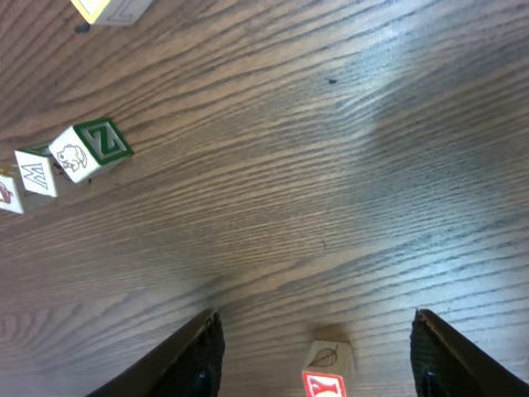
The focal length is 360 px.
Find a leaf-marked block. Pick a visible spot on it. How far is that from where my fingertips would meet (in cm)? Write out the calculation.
Where the fingertips would meet: at (314, 328), depth ≈ 9.5 cm
Leaf-marked block: at (89, 149), depth ≈ 22.5 cm
Ahead = object depth − fingertip depth = 22.5 − 9.5 = 13.0 cm
Right of the fingertips ≈ -14.3 cm
Down from the fingertips ≈ -6.5 cm
Straight-line distance = √(ahead² + right² + down²) = √(13.0² + (-14.3)² + (-6.5)²) = 20.4 cm
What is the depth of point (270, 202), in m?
0.24
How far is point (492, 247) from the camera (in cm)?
20.5
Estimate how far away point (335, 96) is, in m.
0.20
